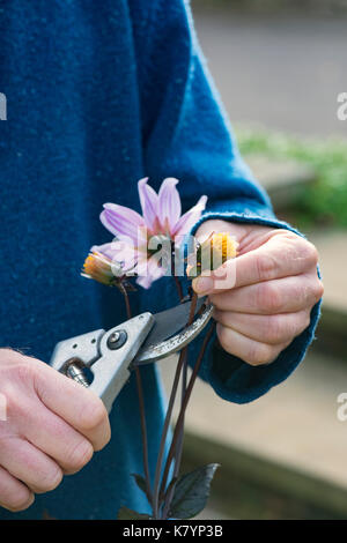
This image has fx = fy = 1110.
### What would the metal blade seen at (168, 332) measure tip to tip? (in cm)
6.0

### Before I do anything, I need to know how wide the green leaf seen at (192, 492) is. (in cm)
2.2

